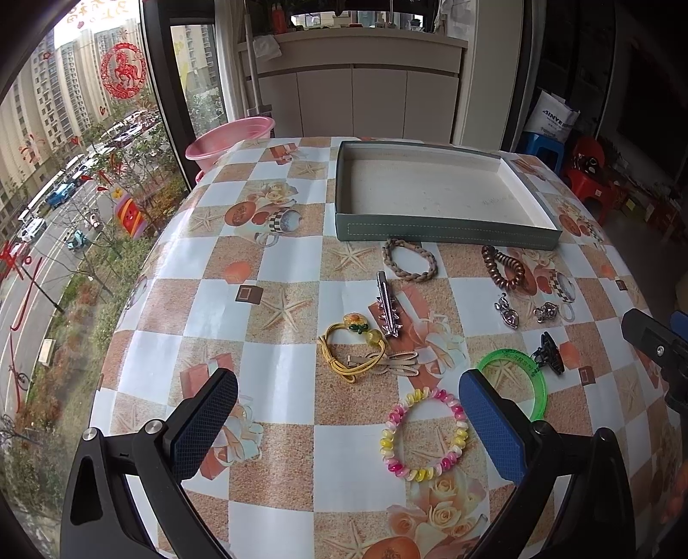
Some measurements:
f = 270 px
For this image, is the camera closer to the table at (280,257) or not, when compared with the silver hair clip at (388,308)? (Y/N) N
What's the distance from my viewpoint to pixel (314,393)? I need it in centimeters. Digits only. 19
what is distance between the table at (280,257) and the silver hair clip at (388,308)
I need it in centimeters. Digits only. 13
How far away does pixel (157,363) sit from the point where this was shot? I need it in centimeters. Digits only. 19
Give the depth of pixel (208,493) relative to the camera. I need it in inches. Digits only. 5
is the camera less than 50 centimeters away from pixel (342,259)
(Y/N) Y
